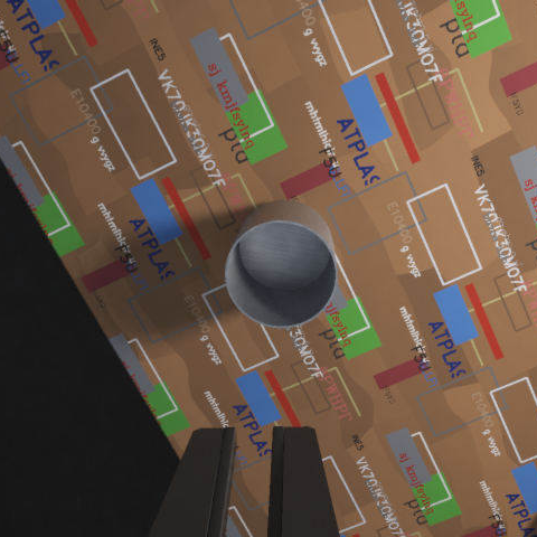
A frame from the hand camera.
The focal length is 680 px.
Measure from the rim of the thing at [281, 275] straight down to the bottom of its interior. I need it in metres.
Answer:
0.073
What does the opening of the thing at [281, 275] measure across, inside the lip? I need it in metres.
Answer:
0.073
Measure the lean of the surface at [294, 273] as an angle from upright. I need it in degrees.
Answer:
90
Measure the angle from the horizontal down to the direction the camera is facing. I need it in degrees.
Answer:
73
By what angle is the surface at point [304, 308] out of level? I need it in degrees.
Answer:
90
